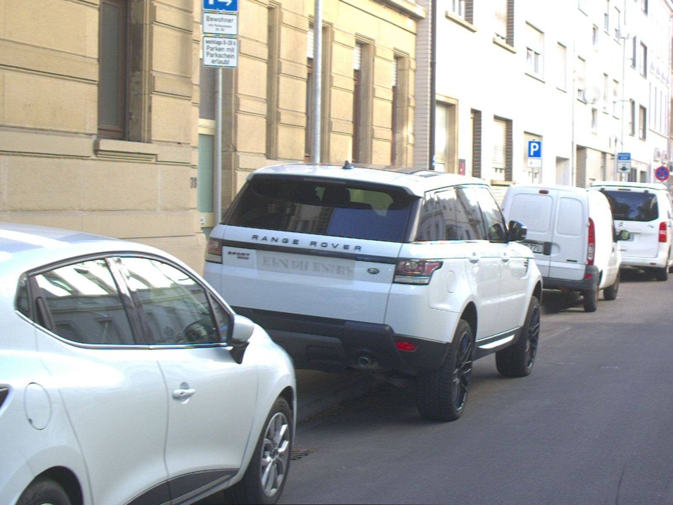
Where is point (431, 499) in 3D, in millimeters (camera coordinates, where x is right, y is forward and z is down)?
(524, 7922, 1345)

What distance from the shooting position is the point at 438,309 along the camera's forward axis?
10.1m

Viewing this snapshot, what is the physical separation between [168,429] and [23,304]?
102cm

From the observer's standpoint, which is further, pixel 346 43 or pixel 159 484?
pixel 346 43

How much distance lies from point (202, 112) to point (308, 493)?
25.9ft

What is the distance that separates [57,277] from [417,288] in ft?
15.7

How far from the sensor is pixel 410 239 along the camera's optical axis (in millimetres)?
9988

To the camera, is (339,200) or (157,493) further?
(339,200)

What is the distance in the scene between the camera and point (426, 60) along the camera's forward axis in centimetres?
2625

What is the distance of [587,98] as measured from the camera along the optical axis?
4456 cm

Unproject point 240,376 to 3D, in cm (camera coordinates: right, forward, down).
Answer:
(-45, 678, 58)

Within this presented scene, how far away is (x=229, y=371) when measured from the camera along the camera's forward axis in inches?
265

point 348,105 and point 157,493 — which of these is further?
point 348,105

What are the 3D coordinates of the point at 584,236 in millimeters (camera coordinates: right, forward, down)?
(3557, 20757, -224)

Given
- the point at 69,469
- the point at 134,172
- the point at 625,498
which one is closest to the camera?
the point at 69,469

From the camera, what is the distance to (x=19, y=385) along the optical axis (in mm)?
4982

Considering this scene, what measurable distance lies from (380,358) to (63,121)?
3829 millimetres

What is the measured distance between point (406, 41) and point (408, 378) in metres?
15.1

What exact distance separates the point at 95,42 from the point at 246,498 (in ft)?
21.3

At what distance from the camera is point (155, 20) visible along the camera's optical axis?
14054 millimetres

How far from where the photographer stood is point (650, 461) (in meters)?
9.03

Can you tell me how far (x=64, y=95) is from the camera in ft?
40.2

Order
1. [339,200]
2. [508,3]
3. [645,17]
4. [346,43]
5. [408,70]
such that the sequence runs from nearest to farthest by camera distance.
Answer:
[339,200] → [346,43] → [408,70] → [508,3] → [645,17]
